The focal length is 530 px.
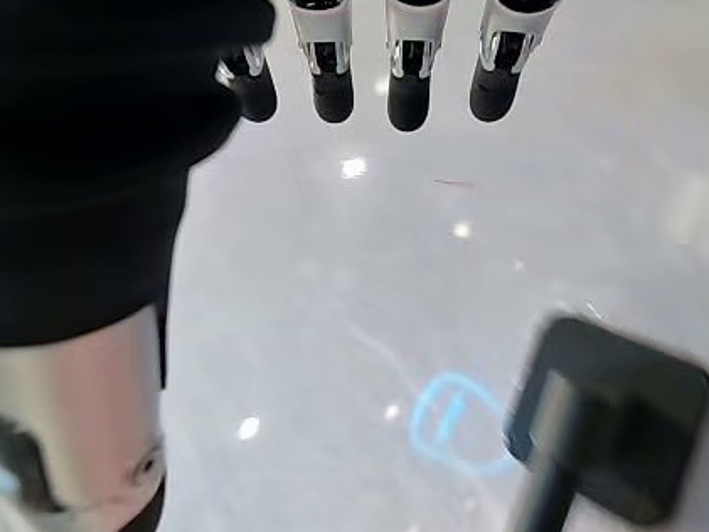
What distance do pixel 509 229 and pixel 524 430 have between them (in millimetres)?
93

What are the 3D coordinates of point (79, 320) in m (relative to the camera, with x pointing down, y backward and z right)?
(0.007, -0.068, -0.034)

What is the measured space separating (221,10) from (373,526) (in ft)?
0.86

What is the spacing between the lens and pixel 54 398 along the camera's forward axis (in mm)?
75

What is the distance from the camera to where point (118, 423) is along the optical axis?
9.0 cm

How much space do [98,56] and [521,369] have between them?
0.736 ft

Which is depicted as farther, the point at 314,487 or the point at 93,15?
the point at 314,487

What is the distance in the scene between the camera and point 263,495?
0.31 metres

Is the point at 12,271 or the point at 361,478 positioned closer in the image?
the point at 12,271

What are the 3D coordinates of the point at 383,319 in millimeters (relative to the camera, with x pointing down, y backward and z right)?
(29, -287, 15)

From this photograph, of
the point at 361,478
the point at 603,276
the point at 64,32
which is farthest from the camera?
the point at 361,478

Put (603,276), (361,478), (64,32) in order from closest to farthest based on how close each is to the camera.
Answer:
(64,32)
(603,276)
(361,478)

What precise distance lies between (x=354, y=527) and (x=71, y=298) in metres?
0.25

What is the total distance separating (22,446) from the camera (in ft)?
0.27

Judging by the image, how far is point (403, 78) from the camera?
0.552 feet

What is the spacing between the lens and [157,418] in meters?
0.10

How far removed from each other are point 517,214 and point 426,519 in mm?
151

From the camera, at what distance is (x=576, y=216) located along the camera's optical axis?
24.1cm

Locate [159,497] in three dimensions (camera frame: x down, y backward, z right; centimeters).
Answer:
(5.0, -11.7, -4.2)

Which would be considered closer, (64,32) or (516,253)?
(64,32)

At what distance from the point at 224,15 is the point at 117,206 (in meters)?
0.03

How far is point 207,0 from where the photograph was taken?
5.5 cm

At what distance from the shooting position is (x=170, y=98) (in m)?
0.06
